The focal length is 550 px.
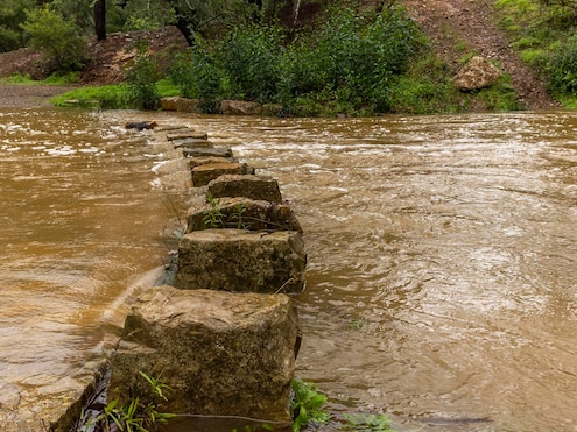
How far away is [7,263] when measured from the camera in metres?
3.32

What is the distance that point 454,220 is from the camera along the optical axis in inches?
175

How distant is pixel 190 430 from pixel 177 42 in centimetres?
2421

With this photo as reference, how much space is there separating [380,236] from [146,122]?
8056 mm

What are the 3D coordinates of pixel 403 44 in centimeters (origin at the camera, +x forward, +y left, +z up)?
(1575, -329, 490)

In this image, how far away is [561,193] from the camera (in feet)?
17.2

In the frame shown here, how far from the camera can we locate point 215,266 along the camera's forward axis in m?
2.81

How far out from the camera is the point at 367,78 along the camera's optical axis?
46.0 feet

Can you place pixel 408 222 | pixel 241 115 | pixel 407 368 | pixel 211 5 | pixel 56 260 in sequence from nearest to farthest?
pixel 407 368, pixel 56 260, pixel 408 222, pixel 241 115, pixel 211 5

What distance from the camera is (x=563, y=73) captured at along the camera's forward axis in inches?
609

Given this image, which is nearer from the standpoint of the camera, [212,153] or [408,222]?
[408,222]

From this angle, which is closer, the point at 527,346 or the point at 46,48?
the point at 527,346

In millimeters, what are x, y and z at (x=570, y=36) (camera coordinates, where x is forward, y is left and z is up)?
(17029, -8585, 5477)

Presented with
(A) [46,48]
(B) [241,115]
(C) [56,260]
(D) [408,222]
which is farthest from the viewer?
(A) [46,48]

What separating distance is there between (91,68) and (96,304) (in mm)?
23455

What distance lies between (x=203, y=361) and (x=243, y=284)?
2.87ft

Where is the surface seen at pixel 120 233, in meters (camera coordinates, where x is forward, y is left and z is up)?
(4.00, 1.24, -0.13)

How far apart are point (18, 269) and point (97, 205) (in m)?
1.59

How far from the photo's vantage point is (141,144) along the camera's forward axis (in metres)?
8.67

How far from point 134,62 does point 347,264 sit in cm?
1918

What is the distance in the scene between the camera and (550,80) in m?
15.7

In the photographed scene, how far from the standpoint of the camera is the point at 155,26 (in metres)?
20.5

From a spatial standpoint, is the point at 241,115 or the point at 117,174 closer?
the point at 117,174
